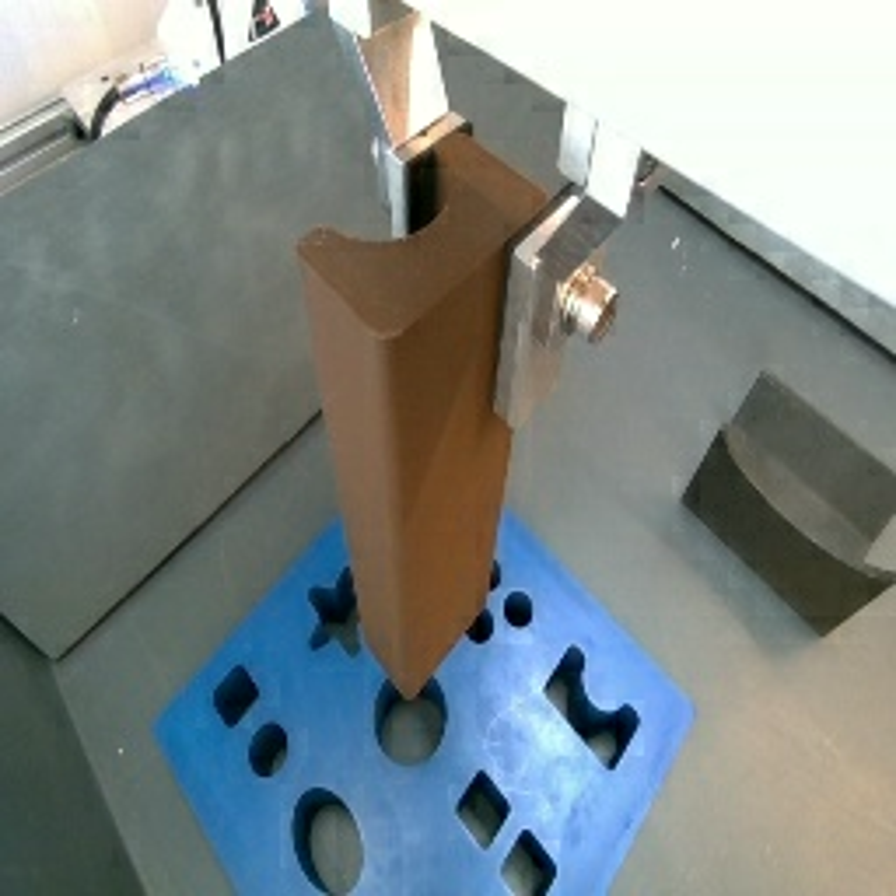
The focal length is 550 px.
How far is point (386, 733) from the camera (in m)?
0.357
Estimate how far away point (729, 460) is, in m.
0.375
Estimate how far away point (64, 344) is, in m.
0.331
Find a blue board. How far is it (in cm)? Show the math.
Location: (558, 729)
Edges: (173, 705), (687, 705)
Span in the image = 687 - 173 = 514 px
Real span ≈ 30.4 cm
Depth = focal length · real span / span in the image = 550 · 30.4 / 514 = 32.5 cm
